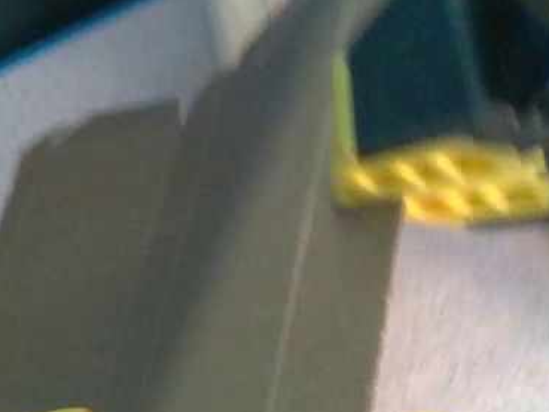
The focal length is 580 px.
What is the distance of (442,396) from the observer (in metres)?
0.381

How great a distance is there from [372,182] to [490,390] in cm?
29.5

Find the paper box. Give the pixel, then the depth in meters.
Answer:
[250,366], 0.164 meters

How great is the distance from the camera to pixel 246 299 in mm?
177

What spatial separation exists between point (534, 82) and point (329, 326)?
0.247 feet

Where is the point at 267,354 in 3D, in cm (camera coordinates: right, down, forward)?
(-0.2, 4.2, 16.2)

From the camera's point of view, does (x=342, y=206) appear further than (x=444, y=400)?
No

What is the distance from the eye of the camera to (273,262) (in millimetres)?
175

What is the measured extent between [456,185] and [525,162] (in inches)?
0.75

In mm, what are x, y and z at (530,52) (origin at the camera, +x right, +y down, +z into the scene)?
(47, -28, 110)

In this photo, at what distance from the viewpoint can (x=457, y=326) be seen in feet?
1.334

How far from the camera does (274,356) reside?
0.160m

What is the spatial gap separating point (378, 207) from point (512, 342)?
0.965 ft

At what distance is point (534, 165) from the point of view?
0.382ft

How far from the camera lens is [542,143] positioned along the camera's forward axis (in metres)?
0.112

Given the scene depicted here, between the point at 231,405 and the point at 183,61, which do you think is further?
the point at 183,61

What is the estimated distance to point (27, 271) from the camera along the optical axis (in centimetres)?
43.1

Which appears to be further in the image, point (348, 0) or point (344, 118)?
point (348, 0)
